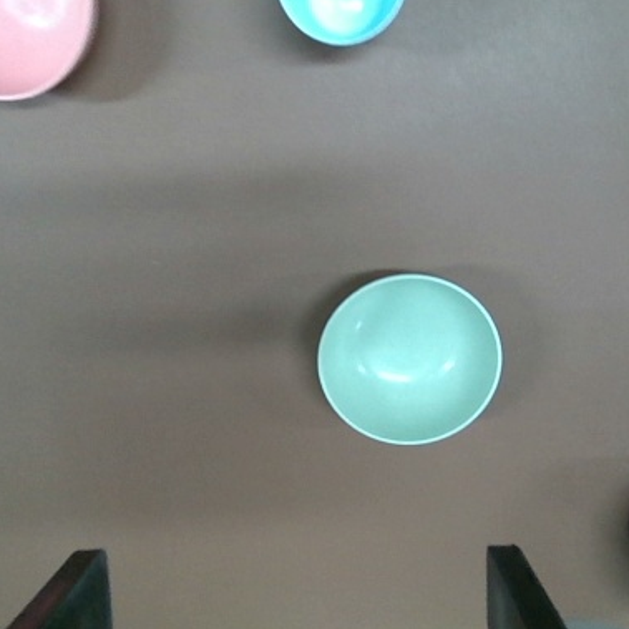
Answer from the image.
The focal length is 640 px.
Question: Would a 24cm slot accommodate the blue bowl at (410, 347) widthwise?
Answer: Yes

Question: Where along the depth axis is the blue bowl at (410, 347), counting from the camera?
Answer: The camera is 520mm from the blue bowl at (410, 347).

